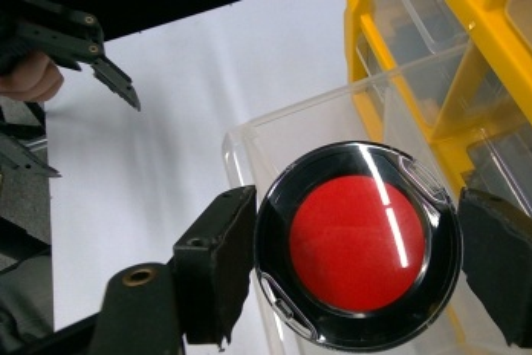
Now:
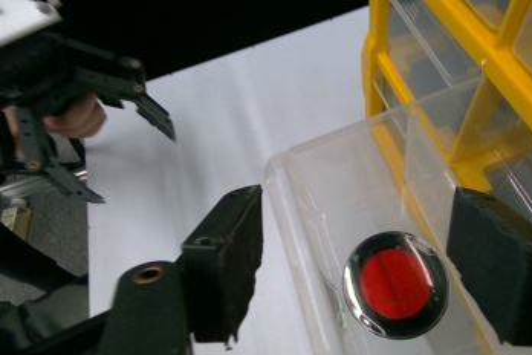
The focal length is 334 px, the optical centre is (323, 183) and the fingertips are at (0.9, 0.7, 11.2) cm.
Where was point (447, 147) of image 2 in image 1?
[429, 122]
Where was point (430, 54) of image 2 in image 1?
[414, 16]
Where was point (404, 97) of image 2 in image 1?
[386, 63]
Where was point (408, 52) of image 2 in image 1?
[394, 15]
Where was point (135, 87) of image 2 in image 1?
[90, 48]
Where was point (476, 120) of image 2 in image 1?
[461, 92]
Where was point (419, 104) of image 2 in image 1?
[401, 72]
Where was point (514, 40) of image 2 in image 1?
[507, 2]
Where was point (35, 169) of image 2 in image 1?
out of view
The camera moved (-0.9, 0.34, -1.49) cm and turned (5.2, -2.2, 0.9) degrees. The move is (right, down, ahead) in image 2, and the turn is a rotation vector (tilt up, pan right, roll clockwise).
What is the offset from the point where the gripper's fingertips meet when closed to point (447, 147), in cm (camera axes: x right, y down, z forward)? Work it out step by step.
Same point in image 1: (429, 122)
Lens distortion: small
Without the rotation = (429, 122) rotated by (-5.2, 2.2, -0.9) degrees = (441, 151)
Shift in x = 441 − 447 = -6 px, too small to triangulate
Estimated depth ≈ 22.6 cm
Right of the camera = (x − centre x) × depth ÷ focal length = (447 − 323) × 22.6 ÷ 334 = 8.4 cm
Down from the camera = (y − centre y) × depth ÷ focal length = (147 − 183) × 22.6 ÷ 334 = -2.4 cm
Offset = (right, down, depth) − fingertips = (8.4, -2.4, 22.6) − (0.9, 0.7, 11.2) = (7.5, -3.1, 11.4) cm
Would the fingertips close on that exact spot? no
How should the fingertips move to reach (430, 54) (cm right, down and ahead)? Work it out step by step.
Same point in image 1: (414, 16)
Lens distortion: small
Without the rotation = (414, 16) rotated by (-5.2, 2.2, -0.9) degrees = (422, 49)
Shift in x = 422 − 430 = -8 px, too small to triangulate
Estimated depth ≈ 18.4 cm
Right of the camera = (x − centre x) × depth ÷ focal length = (430 − 323) × 18.4 ÷ 334 = 5.9 cm
Down from the camera = (y − centre y) × depth ÷ focal length = (54 − 183) × 18.4 ÷ 334 = -7.1 cm
Offset = (right, down, depth) − fingertips = (5.9, -7.1, 18.4) − (0.9, 0.7, 11.2) = (5.0, -7.8, 7.2) cm
Would the fingertips close on that exact spot? no
